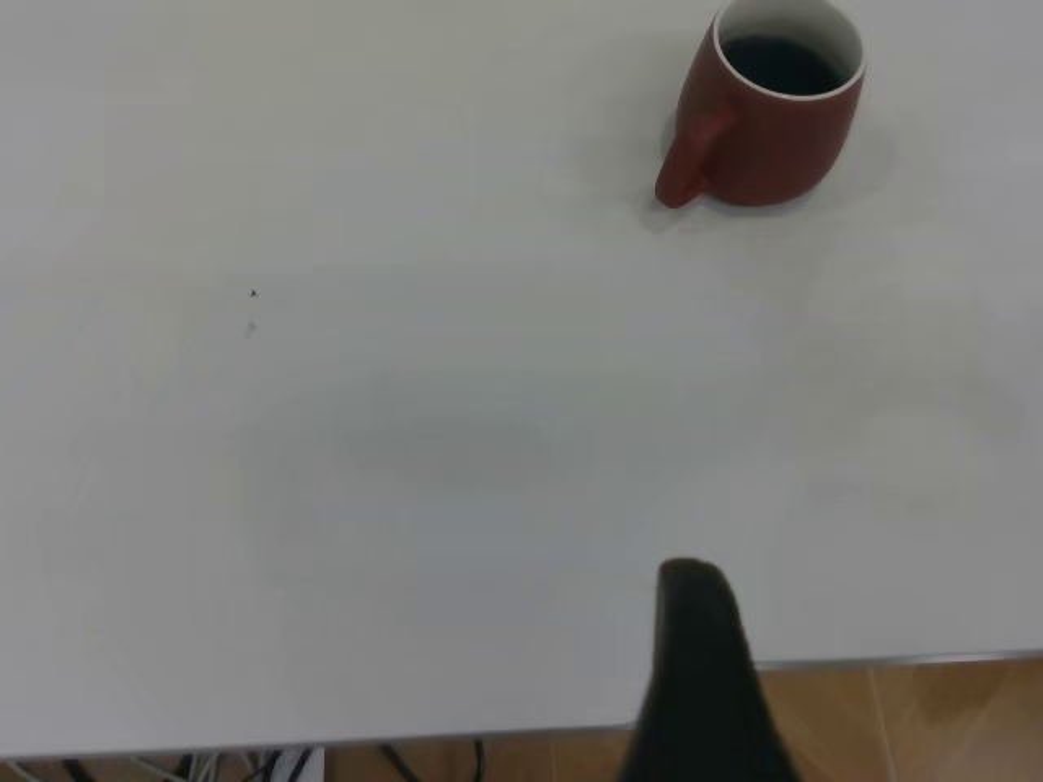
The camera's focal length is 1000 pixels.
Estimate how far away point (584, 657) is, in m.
0.46
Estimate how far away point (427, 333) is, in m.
0.53
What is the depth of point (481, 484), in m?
0.50
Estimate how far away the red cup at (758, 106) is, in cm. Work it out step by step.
Actual size: about 8.8 cm
Edges: (683, 85), (847, 132)
Apparent size = sqrt((847 - 683)^2 + (132 - 85)^2) = 171 px
Depth = focal length * actual size / apparent size = 1000 * 8.8 / 171 = 51.5 cm
